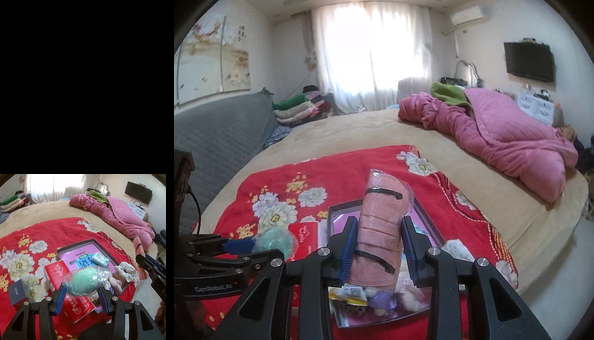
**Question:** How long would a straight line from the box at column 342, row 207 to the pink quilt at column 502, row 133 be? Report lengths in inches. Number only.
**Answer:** 27.3

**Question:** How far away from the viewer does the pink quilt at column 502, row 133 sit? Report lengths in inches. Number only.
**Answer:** 21.1

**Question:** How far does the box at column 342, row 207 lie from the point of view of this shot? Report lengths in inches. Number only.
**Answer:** 16.4

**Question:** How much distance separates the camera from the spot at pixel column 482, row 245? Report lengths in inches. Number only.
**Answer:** 11.0

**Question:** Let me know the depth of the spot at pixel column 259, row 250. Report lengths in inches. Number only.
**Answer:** 5.2

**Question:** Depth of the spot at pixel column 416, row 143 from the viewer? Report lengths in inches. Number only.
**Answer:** 31.9

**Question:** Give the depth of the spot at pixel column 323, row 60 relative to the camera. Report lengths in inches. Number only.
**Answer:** 80.9

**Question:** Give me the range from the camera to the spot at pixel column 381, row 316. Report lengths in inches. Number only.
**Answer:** 7.7

